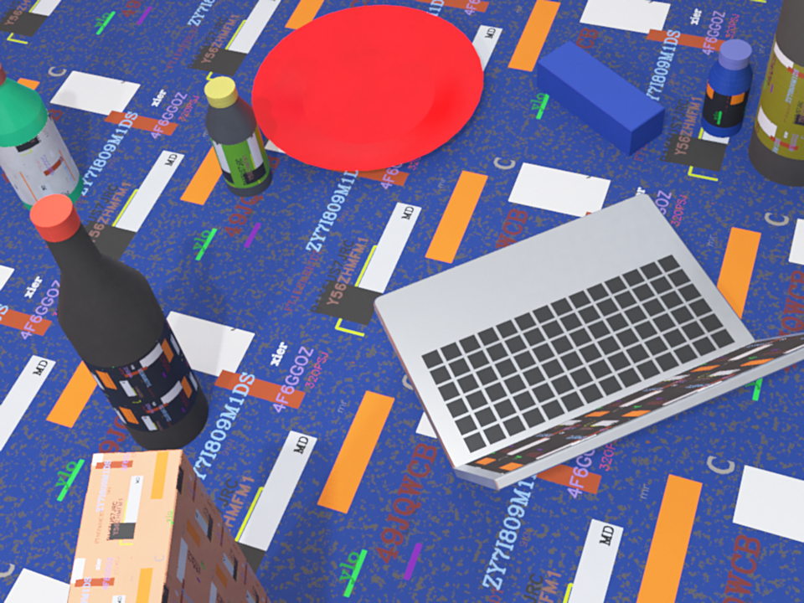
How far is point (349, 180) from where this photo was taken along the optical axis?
3.790 ft

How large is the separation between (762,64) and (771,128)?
0.572ft

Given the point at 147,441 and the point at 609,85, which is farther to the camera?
the point at 609,85

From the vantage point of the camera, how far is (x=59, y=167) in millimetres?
1134

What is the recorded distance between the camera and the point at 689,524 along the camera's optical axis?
2.952ft

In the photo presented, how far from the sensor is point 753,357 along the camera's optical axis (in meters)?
0.857

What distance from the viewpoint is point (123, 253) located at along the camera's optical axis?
1.129 metres

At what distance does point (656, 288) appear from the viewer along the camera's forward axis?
3.351 ft

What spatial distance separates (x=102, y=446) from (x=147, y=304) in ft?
0.695

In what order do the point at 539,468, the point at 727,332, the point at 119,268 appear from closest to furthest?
the point at 539,468, the point at 119,268, the point at 727,332

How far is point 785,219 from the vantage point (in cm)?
106.8

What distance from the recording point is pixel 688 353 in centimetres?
97.8

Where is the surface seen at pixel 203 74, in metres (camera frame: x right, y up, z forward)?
(-0.233, 0.266, 1.272)

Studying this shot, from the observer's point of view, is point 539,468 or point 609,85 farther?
point 609,85

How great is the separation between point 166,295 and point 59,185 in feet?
0.588

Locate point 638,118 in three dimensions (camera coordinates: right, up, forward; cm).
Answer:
(24.3, 18.8, 111.0)

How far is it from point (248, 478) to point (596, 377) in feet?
1.066

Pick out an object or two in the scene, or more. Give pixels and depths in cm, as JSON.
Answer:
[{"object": "bottle", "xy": [236, 140], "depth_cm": 108.6}, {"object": "plate", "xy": [367, 88], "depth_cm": 122.6}]
